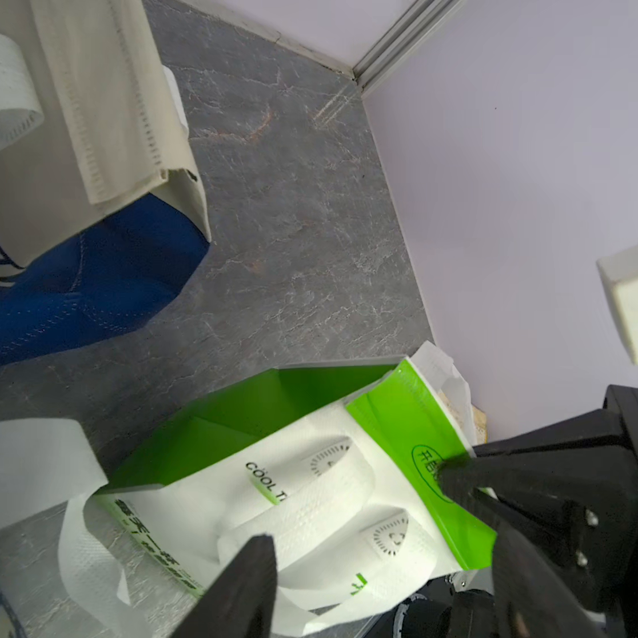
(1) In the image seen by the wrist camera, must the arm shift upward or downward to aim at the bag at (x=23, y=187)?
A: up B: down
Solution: A
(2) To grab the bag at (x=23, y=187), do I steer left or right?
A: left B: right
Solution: A
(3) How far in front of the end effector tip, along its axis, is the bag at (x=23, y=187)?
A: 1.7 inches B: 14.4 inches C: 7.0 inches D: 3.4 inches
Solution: D
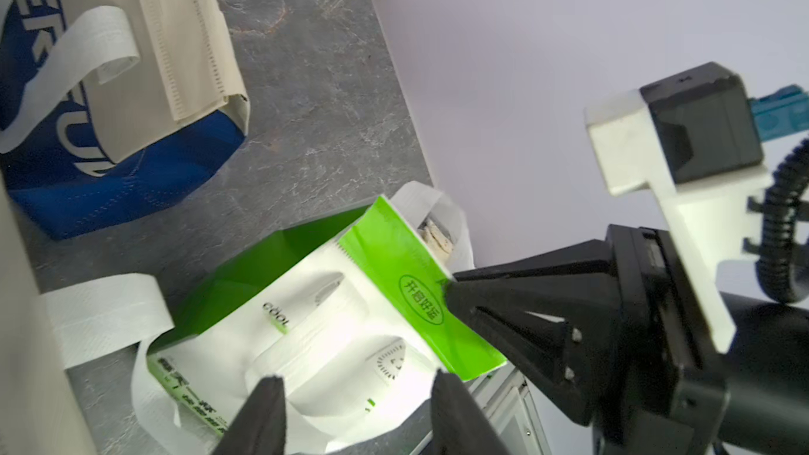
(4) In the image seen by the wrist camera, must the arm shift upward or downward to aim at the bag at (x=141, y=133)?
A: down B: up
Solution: B
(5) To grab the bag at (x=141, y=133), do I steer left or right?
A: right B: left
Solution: B
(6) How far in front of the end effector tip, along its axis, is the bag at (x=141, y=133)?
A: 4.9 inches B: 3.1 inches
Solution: A
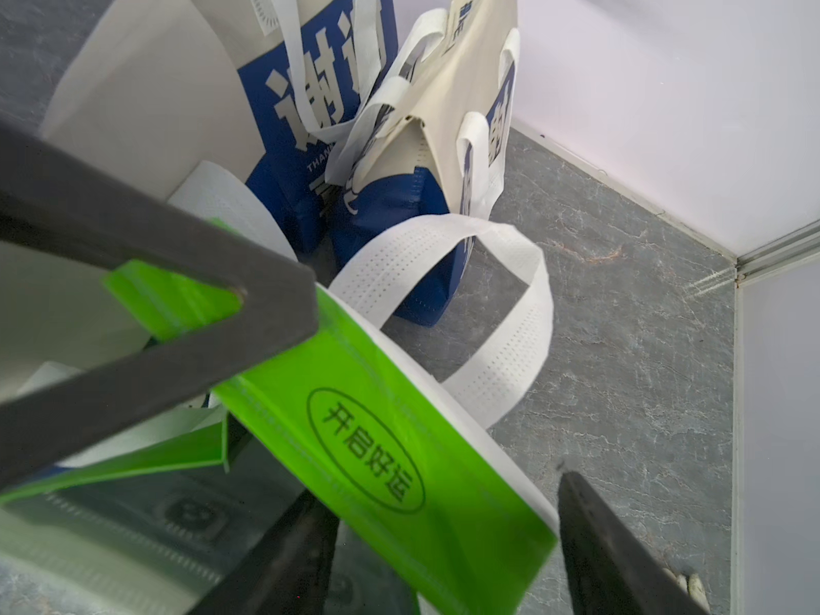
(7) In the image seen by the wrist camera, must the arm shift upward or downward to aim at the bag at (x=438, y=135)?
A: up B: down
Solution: A
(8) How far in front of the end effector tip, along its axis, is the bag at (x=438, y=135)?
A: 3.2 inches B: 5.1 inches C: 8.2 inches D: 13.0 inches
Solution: B
